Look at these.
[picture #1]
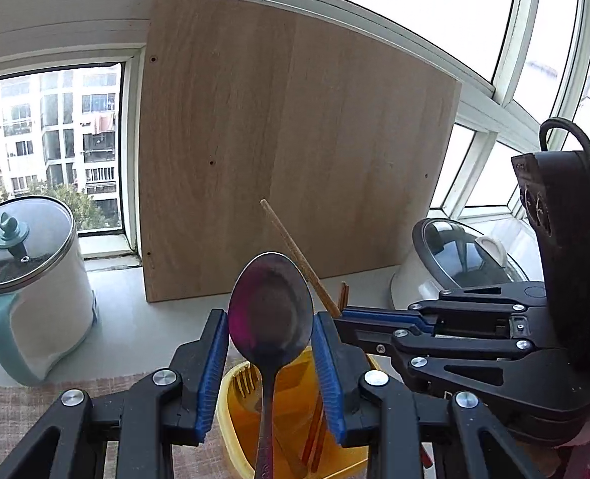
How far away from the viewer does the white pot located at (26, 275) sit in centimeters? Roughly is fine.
21

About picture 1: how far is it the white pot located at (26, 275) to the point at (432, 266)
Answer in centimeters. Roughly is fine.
49

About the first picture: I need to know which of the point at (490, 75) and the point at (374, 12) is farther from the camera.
point at (490, 75)

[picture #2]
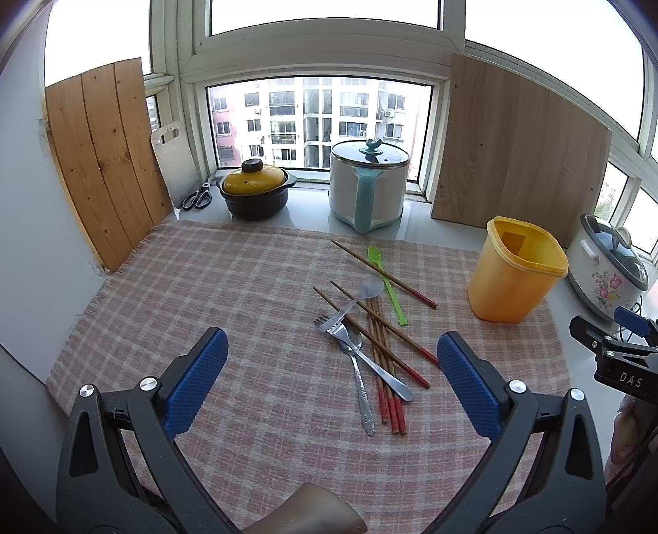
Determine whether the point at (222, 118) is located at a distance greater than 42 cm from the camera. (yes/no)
Yes

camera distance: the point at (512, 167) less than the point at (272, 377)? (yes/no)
No

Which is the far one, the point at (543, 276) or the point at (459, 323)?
point at (459, 323)

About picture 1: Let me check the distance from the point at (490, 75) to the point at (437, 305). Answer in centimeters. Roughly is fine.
89

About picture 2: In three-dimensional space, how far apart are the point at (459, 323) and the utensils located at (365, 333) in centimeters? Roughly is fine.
16

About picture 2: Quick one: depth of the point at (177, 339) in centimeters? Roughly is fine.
32

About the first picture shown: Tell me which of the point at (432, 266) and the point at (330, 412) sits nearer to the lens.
point at (330, 412)

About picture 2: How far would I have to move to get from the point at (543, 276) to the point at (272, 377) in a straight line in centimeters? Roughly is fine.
39

